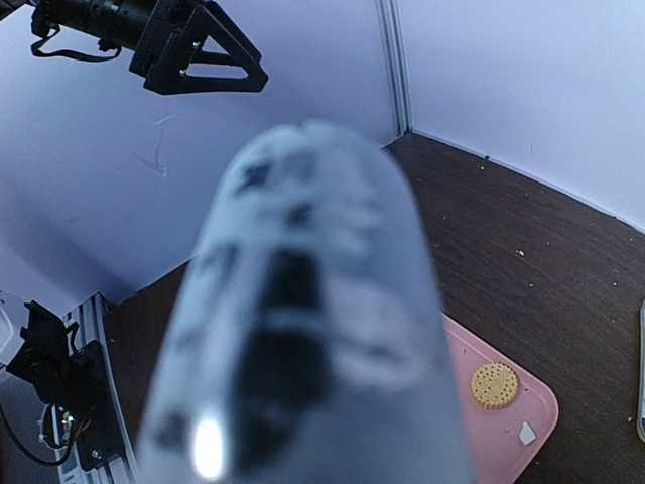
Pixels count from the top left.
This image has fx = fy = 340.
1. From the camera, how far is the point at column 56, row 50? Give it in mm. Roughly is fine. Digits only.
318
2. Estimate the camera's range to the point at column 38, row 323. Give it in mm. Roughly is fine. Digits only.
275
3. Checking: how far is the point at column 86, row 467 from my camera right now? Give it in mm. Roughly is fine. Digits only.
269
